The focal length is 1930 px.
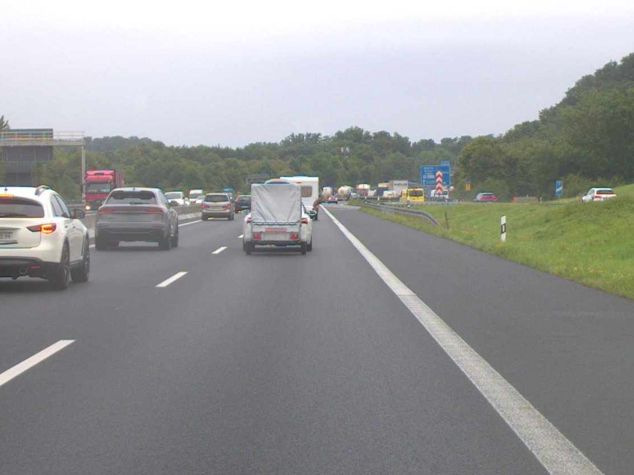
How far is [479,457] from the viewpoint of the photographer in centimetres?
1115

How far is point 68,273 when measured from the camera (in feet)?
97.3

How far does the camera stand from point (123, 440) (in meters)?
11.9

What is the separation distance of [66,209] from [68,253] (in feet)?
2.51

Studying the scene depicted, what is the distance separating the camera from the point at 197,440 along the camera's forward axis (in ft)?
38.2

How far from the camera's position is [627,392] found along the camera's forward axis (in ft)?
49.3

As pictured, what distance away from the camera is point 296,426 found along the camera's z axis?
12.4 meters

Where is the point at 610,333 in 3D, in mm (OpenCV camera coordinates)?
(3144, 1021, 20741)

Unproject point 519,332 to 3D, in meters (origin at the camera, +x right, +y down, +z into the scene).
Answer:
(2.18, 1.02, 20.81)

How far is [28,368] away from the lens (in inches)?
649

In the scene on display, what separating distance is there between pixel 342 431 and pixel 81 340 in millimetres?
7779

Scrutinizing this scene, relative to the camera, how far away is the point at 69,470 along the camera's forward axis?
34.3 feet

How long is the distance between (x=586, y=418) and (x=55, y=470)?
14.0 ft

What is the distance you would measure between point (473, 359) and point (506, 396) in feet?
10.8

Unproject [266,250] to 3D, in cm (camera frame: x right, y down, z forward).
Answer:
(-128, 31, 4842)

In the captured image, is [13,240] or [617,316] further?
[13,240]

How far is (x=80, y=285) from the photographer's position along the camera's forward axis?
2992 cm

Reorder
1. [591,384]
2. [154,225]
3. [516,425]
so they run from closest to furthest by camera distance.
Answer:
1. [516,425]
2. [591,384]
3. [154,225]

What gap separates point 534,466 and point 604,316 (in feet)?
43.7

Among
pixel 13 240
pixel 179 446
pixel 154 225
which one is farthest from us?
pixel 154 225

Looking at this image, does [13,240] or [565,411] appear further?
[13,240]

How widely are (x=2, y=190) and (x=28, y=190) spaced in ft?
1.29

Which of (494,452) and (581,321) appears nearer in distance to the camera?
(494,452)
